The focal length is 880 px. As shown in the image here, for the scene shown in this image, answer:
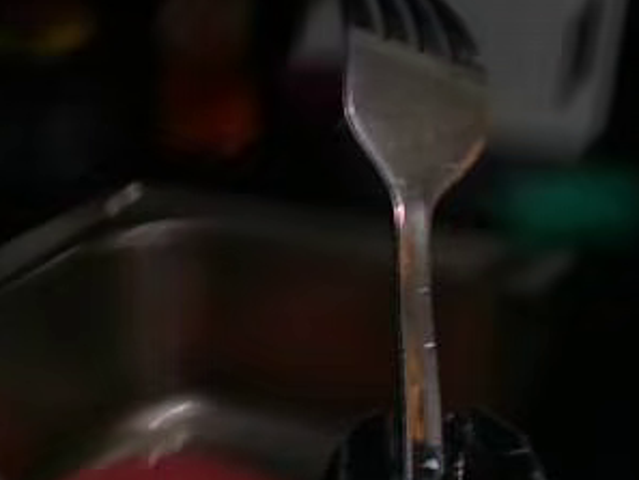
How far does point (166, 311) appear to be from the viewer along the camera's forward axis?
0.722 meters

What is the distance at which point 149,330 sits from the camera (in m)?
0.722

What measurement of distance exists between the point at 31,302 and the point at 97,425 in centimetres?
14.0

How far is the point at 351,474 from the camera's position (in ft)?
0.290

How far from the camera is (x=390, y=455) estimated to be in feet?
0.300

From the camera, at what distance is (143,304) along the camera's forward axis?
0.715 m

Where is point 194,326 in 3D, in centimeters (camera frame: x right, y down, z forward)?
(-10.3, 7.1, 73.0)

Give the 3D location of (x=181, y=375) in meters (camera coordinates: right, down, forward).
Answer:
(-0.116, 0.115, 0.742)

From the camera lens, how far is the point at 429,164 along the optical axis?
0.449 ft

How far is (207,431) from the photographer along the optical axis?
742mm

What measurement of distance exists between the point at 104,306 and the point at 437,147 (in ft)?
1.934

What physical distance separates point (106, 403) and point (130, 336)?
0.195 ft

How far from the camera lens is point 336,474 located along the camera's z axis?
90 millimetres

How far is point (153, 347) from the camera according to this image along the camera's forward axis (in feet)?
2.389

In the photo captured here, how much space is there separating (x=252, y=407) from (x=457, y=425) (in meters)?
0.656

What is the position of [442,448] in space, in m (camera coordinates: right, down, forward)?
(0.013, 0.022, 0.093)
